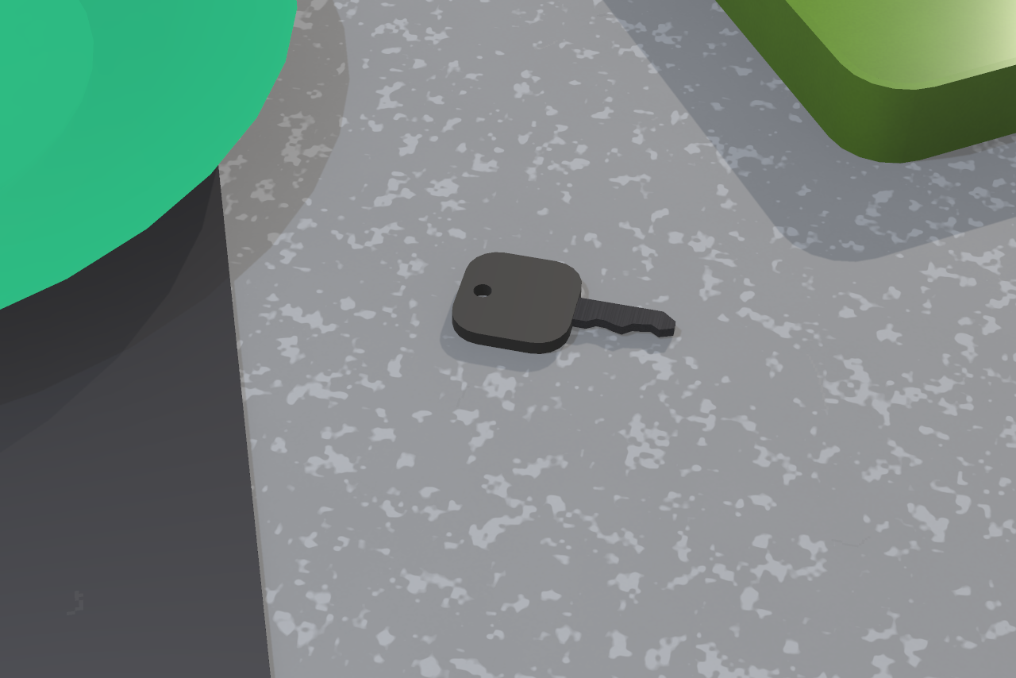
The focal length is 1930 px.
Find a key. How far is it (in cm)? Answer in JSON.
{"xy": [537, 306], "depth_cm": 41.2}
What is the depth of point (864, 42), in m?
0.478
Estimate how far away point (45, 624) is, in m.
0.355
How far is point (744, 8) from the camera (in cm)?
48.0
